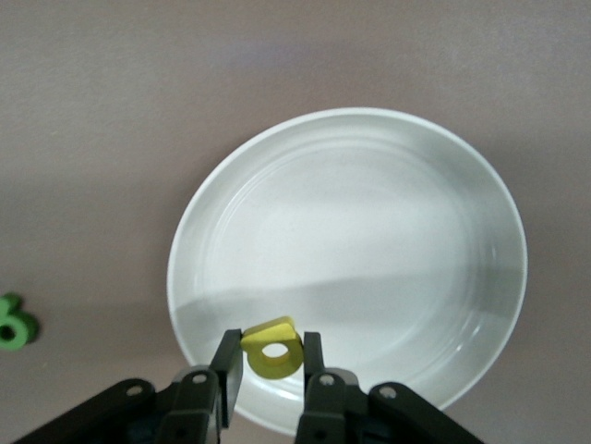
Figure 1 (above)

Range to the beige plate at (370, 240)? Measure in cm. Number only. 21.1
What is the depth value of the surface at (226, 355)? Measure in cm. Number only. 13.6
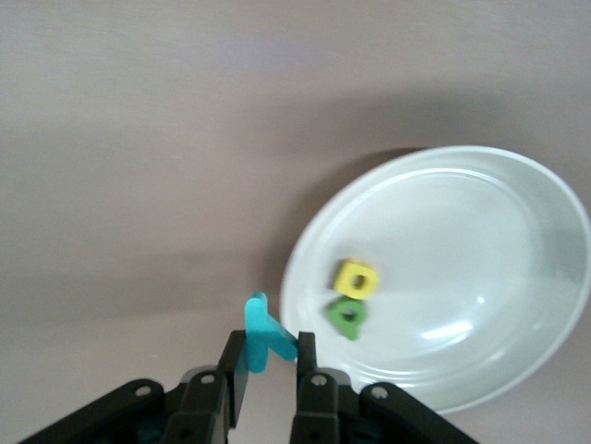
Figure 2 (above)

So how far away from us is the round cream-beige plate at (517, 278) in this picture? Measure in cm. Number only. 24.7
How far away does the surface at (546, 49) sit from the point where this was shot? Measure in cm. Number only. 19.9
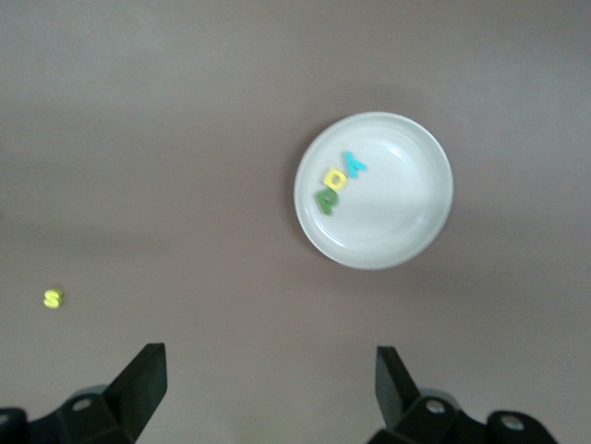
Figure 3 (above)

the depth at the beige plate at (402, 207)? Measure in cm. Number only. 47.2
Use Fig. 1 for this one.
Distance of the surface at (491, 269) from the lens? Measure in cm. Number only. 20.7
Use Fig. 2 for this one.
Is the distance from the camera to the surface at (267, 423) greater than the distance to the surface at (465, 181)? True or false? true
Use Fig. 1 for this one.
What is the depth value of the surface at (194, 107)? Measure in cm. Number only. 19.1
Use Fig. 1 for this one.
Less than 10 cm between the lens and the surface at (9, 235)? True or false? false
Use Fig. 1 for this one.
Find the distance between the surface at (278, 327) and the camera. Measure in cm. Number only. 15.1
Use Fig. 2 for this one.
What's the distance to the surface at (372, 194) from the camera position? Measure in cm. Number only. 21.4
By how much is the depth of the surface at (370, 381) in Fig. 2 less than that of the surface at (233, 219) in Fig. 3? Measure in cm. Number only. 21.2
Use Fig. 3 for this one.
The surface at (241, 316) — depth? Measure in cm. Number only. 51.6
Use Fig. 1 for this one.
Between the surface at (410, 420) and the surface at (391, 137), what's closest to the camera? surface at (410, 420)
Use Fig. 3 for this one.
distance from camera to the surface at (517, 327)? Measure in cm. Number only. 53.0
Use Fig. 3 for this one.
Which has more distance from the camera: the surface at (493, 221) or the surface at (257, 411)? surface at (257, 411)
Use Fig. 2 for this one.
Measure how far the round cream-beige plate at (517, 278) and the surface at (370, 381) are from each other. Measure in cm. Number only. 12.7
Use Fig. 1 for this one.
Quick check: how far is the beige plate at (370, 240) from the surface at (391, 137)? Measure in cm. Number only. 6.1
